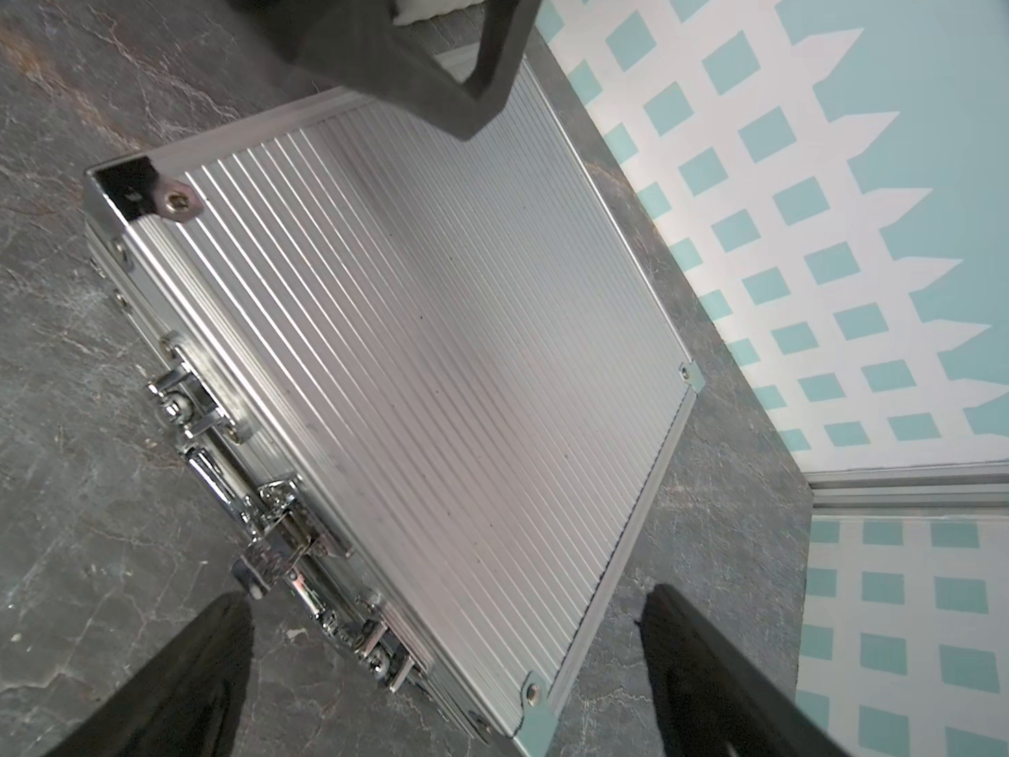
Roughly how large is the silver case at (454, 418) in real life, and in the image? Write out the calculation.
Physical size: about 21.2 cm
Edge pixels: (281, 109), (585, 653)
Apparent size = sqrt((585 - 281)^2 + (653 - 109)^2) = 623 px
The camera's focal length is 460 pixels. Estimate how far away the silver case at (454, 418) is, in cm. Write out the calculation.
Distance from the camera = focal length * physical size / apparent size = 460 * 21.2 / 623 = 15.7 cm
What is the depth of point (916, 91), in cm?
31.4
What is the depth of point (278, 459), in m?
0.13
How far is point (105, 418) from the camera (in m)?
0.15
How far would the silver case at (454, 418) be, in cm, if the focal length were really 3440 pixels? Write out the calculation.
Distance from the camera = focal length * physical size / apparent size = 3440 * 21.2 / 623 = 117.1 cm
